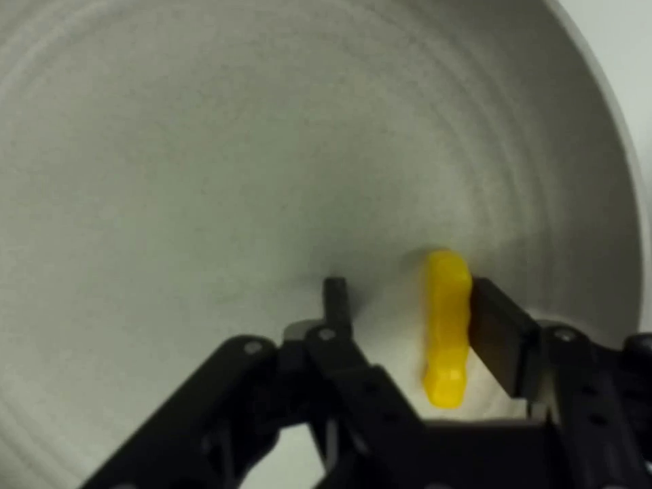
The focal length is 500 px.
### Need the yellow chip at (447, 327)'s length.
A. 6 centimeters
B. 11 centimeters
A

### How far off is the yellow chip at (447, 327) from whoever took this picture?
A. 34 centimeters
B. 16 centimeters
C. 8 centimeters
B

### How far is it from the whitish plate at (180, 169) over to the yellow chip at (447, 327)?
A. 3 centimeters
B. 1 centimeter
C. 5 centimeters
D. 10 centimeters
D

